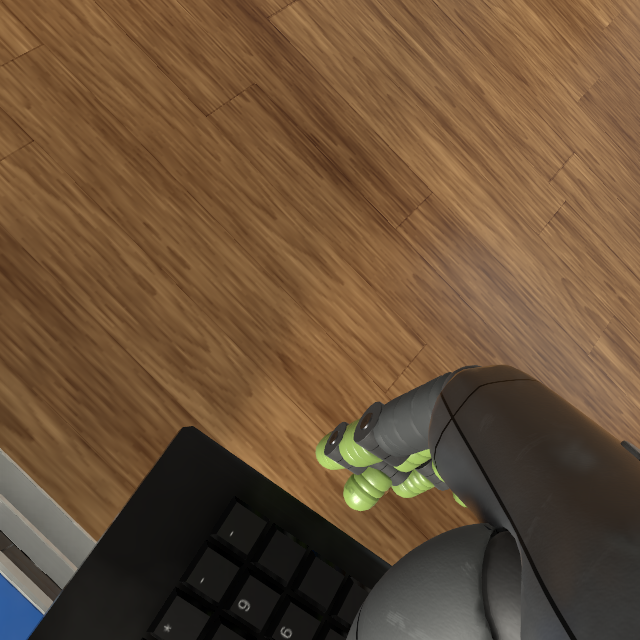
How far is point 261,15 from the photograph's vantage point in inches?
54.53

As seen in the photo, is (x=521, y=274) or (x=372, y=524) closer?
(x=372, y=524)

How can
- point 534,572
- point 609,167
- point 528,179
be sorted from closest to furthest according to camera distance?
point 534,572 < point 528,179 < point 609,167

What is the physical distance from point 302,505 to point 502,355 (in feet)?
4.023

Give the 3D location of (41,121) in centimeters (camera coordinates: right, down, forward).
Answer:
(-57.9, -41.3, 112.9)

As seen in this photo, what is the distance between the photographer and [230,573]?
0.195m

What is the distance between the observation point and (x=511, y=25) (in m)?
1.687

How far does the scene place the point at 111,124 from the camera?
117.8cm

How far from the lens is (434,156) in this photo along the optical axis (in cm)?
144.9

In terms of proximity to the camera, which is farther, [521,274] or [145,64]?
[521,274]

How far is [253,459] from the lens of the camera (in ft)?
3.575

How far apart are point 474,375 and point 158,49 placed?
1365mm

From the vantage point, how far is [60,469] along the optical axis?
3.200 ft

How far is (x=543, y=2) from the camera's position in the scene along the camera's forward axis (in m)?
1.768

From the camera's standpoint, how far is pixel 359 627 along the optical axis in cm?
10.1

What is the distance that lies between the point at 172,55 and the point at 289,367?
2.559 feet

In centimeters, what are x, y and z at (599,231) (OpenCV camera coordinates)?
(81.1, -25.7, 157.6)

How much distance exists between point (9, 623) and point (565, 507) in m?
0.317

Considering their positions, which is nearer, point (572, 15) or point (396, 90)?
point (396, 90)

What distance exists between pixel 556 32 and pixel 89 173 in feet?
4.984

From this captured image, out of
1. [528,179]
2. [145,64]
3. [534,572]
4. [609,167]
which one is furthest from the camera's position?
[609,167]

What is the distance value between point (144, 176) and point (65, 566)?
0.850 m

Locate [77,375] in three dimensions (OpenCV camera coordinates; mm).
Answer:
(-457, 105, 1025)
